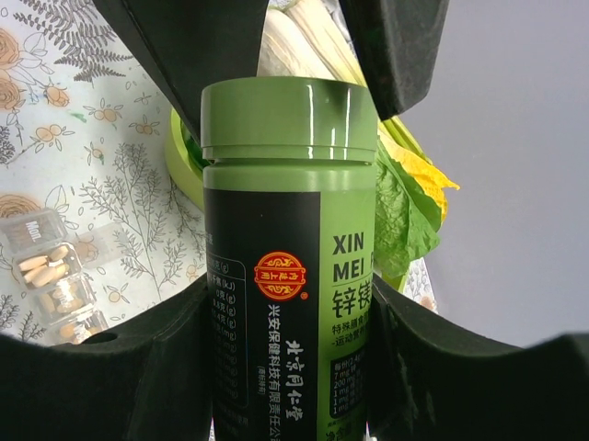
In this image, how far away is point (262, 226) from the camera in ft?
0.277

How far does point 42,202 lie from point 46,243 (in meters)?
0.036

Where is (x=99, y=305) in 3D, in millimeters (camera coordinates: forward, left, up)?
(306, 166, -69)

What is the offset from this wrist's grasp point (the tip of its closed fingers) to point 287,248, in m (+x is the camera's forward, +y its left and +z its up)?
(-0.065, 0.000, 0.014)

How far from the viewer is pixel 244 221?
0.282 feet

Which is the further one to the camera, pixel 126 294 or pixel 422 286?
pixel 422 286

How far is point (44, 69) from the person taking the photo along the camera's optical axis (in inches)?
12.42

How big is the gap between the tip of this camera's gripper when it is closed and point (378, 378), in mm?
59

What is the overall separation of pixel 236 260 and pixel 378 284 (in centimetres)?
5.0

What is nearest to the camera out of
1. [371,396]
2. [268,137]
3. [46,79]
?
[268,137]

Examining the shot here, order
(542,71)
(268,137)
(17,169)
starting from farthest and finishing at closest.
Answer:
(542,71), (17,169), (268,137)

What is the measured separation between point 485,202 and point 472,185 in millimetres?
37

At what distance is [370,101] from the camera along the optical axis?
9.1 centimetres

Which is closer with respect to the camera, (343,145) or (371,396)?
(343,145)

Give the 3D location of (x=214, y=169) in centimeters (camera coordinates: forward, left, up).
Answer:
(9.0, 2.0, 1.4)

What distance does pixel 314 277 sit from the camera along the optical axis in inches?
3.39

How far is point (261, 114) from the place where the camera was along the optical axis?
81 millimetres

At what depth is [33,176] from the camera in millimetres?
293

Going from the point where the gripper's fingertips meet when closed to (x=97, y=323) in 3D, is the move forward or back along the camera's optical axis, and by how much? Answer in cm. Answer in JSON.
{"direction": "forward", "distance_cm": 15.0}

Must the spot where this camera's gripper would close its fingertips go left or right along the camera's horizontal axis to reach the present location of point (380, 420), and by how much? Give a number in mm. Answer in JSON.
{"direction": "right", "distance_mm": 25}

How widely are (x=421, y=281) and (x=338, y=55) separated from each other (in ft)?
1.390

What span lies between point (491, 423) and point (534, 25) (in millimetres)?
658

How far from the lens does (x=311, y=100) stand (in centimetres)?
8.0

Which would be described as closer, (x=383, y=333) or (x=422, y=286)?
(x=383, y=333)

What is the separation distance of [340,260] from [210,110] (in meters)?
0.049

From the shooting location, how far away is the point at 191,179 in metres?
0.314

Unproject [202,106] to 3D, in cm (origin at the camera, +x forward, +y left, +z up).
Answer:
(9.5, 2.4, 3.1)
